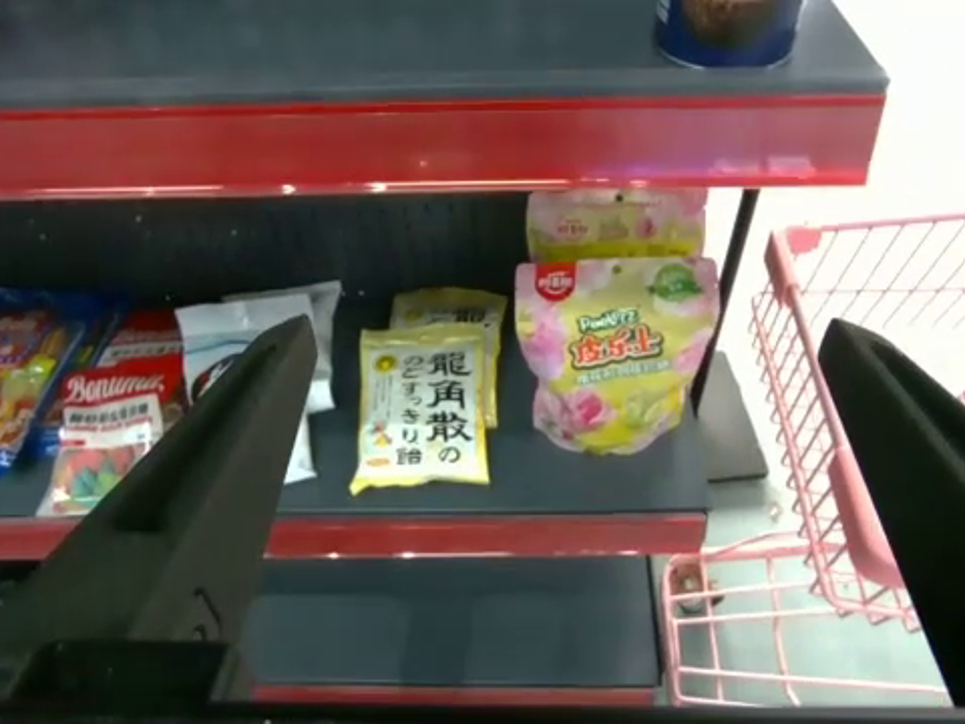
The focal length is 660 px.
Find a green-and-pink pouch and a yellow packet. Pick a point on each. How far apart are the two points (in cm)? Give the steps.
Green-and-pink pouch: at (614, 354), depth ≈ 58.1 cm
Yellow packet: at (429, 413), depth ≈ 66.5 cm
Difference across the image ≈ 18.4 cm
Depth difference = 66.5 - 58.1 = 8.4 cm
Straight-line distance = sqrt(difference across the image^2 + depth difference^2) = sqrt(18.4^2 + 8.4^2) = 20.2 cm
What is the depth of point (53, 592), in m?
0.067
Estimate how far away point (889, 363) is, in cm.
10.8
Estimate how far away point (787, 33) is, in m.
0.290
